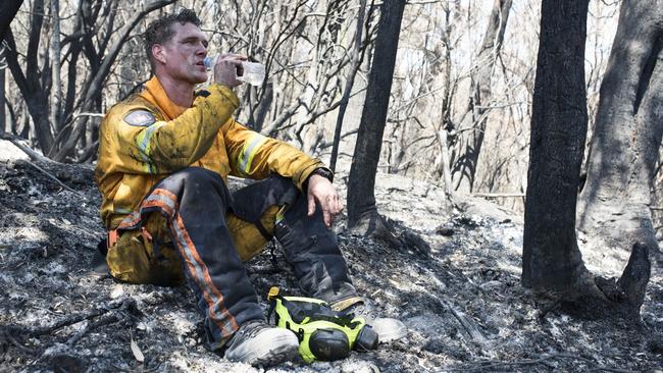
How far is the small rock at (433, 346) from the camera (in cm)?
379.3
